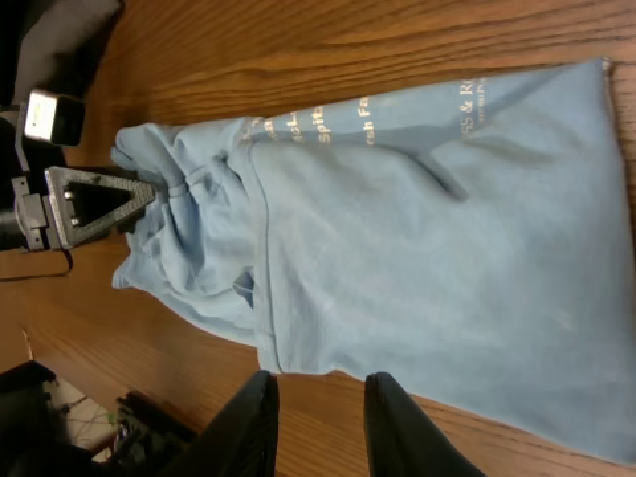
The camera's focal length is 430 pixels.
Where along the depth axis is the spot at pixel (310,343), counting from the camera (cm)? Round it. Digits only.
31
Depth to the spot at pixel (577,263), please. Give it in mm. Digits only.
199
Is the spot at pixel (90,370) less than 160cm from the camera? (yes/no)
Yes.
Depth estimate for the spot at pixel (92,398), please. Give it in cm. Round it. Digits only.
67
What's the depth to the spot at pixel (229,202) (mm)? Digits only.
339
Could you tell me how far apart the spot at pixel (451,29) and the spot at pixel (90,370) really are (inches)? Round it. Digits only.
26
